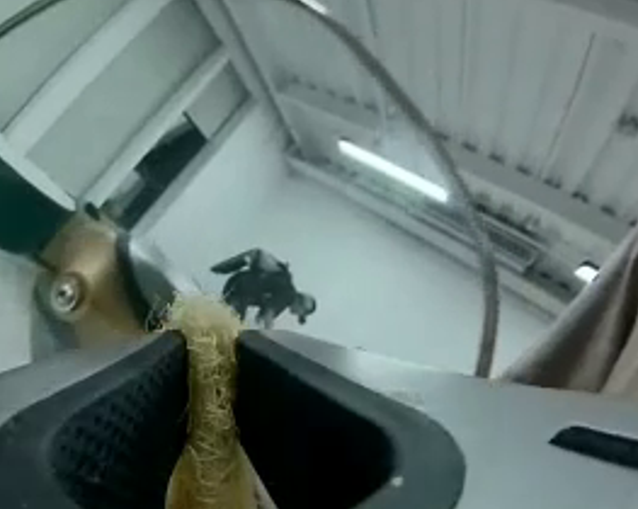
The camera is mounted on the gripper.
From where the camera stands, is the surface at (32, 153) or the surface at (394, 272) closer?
the surface at (32, 153)

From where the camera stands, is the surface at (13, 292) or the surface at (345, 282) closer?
the surface at (13, 292)

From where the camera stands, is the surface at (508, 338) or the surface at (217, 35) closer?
the surface at (217, 35)

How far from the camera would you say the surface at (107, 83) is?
2.49 m

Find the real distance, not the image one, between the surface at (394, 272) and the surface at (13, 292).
3.79 m

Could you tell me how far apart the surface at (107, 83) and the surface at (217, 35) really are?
1.28 m

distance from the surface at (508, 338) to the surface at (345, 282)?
1.87 m

